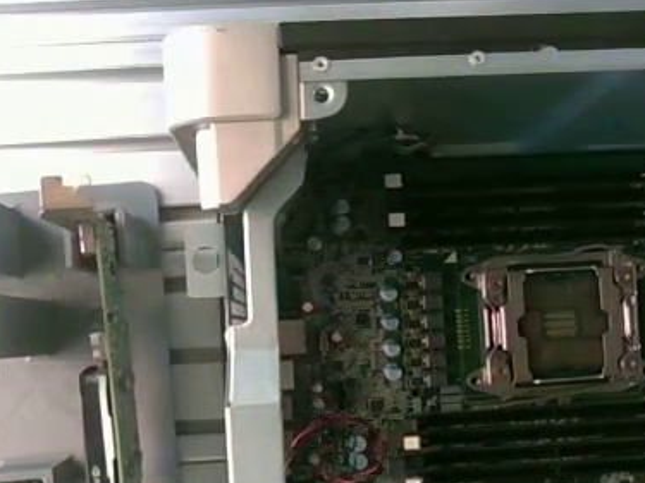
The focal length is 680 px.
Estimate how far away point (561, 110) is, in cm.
29.3
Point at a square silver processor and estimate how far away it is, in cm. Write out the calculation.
Location: (559, 313)
Edges: (484, 329), (636, 319)
Size in the image = √((636 − 484)² + (329 − 319)²) = 152 px
Physical size ≈ 8.3 cm
Distance from the camera = focal length × physical size / size in the image = 680 × 8.3 / 152 = 37.1 cm
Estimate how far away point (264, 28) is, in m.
0.211
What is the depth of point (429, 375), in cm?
35.9
